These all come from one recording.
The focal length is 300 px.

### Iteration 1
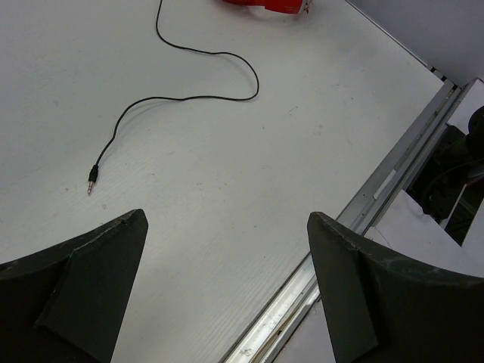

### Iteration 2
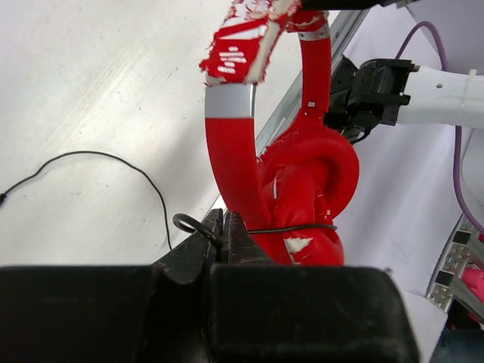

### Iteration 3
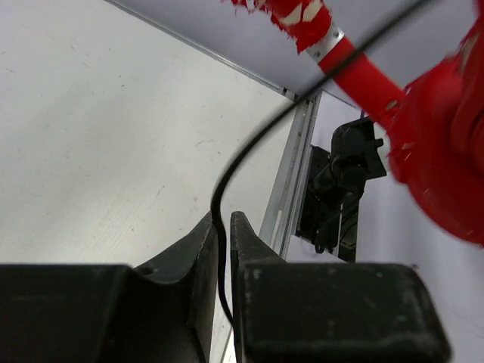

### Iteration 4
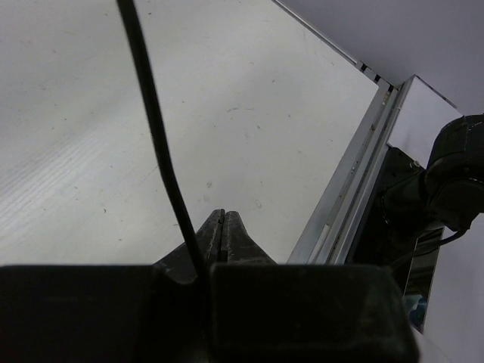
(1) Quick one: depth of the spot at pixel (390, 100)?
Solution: Depth: 0.499 m.
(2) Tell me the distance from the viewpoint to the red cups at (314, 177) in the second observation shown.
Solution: Roughly 0.222 m from the viewpoint.
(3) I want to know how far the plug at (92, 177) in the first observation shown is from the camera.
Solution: About 0.336 m from the camera.
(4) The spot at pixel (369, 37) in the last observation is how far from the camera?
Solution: Looks like 0.494 m.
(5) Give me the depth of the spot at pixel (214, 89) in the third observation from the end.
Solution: Close to 0.137 m.
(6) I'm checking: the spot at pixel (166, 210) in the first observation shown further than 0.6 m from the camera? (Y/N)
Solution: N
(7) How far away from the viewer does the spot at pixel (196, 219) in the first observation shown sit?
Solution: Around 0.351 m.
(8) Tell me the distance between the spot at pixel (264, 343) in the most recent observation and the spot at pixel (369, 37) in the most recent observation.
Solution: 0.577 m
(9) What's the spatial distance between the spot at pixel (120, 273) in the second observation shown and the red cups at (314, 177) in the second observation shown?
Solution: Somewhere around 0.201 m.
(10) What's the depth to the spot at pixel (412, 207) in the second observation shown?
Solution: Somewhere near 0.635 m.
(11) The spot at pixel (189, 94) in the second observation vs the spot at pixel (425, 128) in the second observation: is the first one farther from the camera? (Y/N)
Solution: N
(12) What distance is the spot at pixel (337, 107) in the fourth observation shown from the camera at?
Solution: The spot at pixel (337, 107) in the fourth observation shown sits about 0.414 m away.
